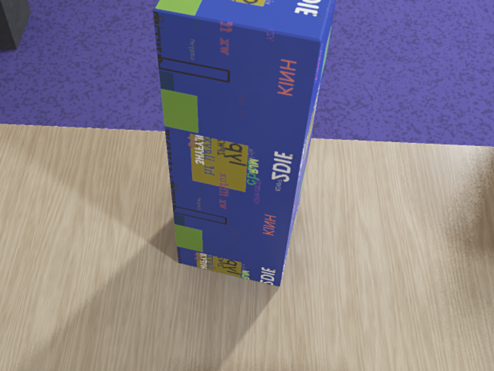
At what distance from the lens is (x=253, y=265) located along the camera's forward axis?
1.262 feet

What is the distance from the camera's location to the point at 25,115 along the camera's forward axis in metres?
1.448

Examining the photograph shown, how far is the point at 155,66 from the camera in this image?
5.141 ft

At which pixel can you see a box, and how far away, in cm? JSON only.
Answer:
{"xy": [239, 124], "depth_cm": 28.7}

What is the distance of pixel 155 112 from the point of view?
1470 mm

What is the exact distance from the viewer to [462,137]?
1458 mm

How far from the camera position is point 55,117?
1.449 m

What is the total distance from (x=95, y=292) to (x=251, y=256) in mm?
102

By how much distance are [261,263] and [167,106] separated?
0.133m

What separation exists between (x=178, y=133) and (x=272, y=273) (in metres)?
0.126

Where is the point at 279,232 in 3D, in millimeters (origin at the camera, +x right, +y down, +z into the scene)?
(19, 26, 349)

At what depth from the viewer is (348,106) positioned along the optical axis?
150.6 centimetres

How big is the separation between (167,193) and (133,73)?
3.823 ft

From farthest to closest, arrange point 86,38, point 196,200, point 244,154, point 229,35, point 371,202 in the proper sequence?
point 86,38, point 371,202, point 196,200, point 244,154, point 229,35

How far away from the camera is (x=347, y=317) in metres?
0.387

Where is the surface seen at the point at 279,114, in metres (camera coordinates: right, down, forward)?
(0.014, -0.032, 0.276)

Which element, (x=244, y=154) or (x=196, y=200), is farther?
(x=196, y=200)

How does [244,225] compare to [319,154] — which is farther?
[319,154]
